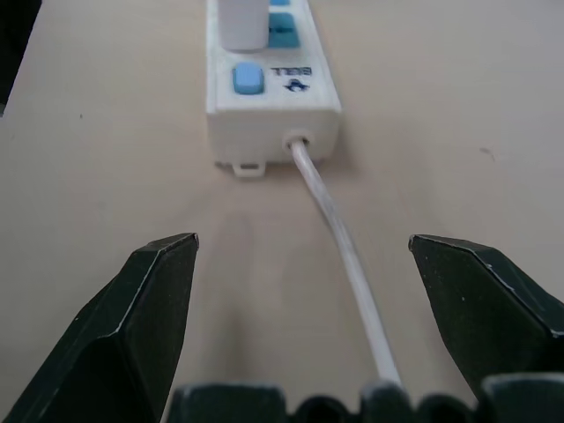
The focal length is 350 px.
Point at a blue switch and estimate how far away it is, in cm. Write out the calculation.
Location: (248, 72)
Endpoints: (233, 78), (263, 78)
Apparent size = 263 − 233 = 30 px
Actual size ≈ 1.3 cm
Distance = focal length × actual size ÷ apparent size = 350 × 1.3 ÷ 30 = 15.2 cm
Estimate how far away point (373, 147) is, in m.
0.172
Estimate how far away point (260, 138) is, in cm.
14.6
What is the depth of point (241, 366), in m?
0.109
